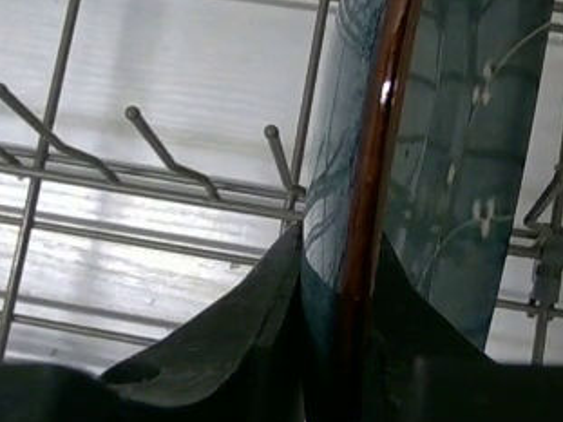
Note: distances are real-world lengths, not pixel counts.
Between pixel (26, 96) and pixel (333, 256), the distance is 26.7cm.
Judging by eye, pixel (26, 96) is 34.2cm from the camera.
In camera coordinates, pixel (29, 133) has a depth of 34.8cm.
Seen from the camera, of pixel (129, 225) and pixel (315, 232) the further one is pixel (129, 225).
A straight line from pixel (129, 225) to pixel (547, 145) would be 18.3cm long.
Of the pair pixel (162, 201) and pixel (333, 256), the one farther out is pixel (162, 201).
The distance separating pixel (315, 232) and pixel (29, 133) is roughly 26.3cm.
Measured from the camera, pixel (547, 145) is 28.4cm away.
